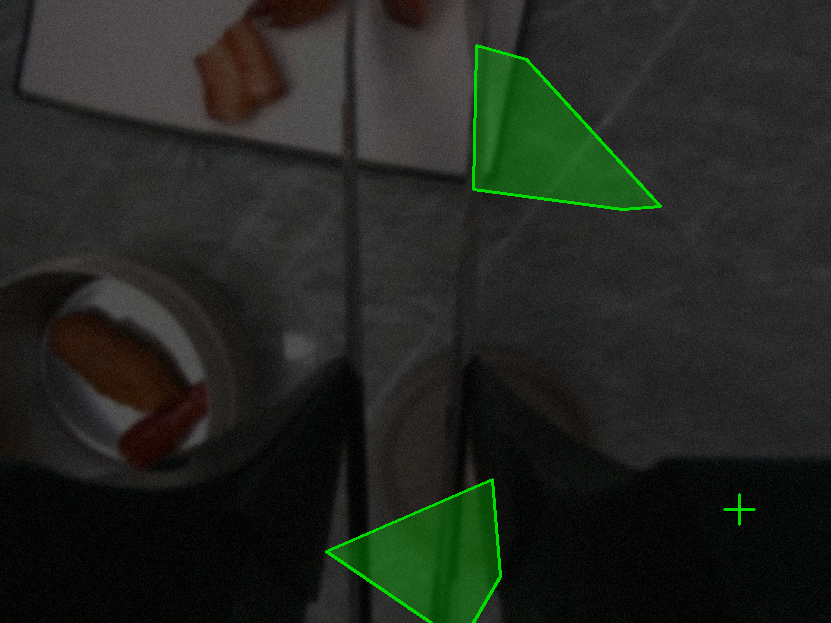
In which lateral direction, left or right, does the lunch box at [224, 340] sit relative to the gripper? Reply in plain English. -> From what I can see, left.
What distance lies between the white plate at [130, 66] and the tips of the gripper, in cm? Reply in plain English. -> Close to 19.3cm.
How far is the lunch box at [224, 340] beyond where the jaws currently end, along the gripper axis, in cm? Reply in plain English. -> Roughly 4.8cm.
